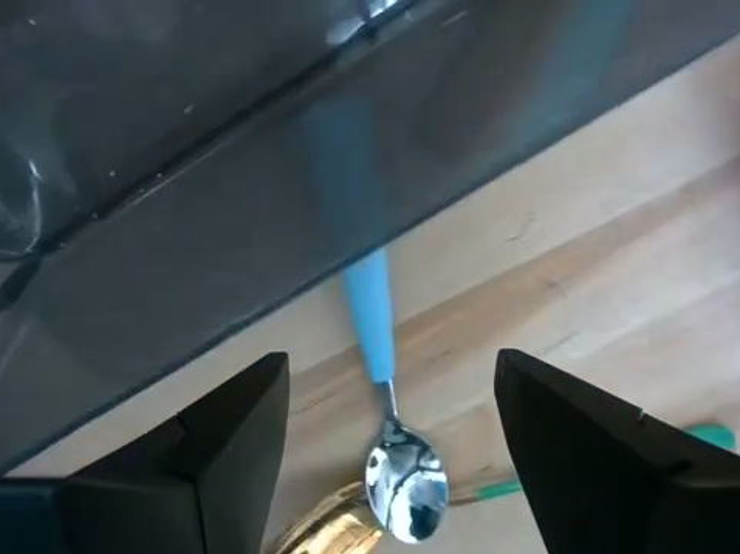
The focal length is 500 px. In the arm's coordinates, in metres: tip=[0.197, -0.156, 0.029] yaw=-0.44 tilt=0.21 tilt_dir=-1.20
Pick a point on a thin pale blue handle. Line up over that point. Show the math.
Thin pale blue handle: pixel (367, 276)
Going straight down, the gripper lands at: (363, 282)
Error right in the picture ≈ 0.001 m
Error up in the picture ≈ 0.002 m
Picture right, in the arm's axes = (cos(yaw), sin(yaw)) = (cos(-0.44), sin(-0.44)) = (0.905, -0.426)
Picture up, in the arm's axes = (-sin(yaw), cos(yaw)) = (0.426, 0.905)
Move = error right · picture right + error up · picture up = 0.001 · (0.905, -0.426) + 0.002 · (0.426, 0.905) = (0.002, 0.001) m
Goal = tip + move = (0.197, -0.156) + (0.002, 0.001) = (0.199, -0.155) m
Distance to move = √(0.002² + 0.001²) = 0.002 m
Lined up before the move (within 0.02 m)? 0.002 < 0.02, so yes
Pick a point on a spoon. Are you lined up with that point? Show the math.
Spoon: pixel (404, 471)
Going straight down, the gripper lands at: (363, 282)
Error right in the picture ≈ 0.013 m
Error up in the picture ≈ -0.070 m
Picture right, in the arm's axes = (cos(yaw), sin(yaw)) = (cos(-0.44), sin(-0.44)) = (0.905, -0.426)
Picture up, in the arm's axes = (-sin(yaw), cos(yaw)) = (0.426, 0.905)
Move = error right · picture right + error up · picture up = 0.013 · (0.905, -0.426) + (-0.070) · (0.426, 0.905) = (-0.018, -0.069) m
Goal = tip + move = (0.197, -0.156) + (-0.018, -0.069) = (0.179, -0.225) m
Distance to move = √((-0.018)² + (-0.069)²) = 0.071 m
Lined up (within 0.02 m)? 0.071 ≥ 0.02, so no
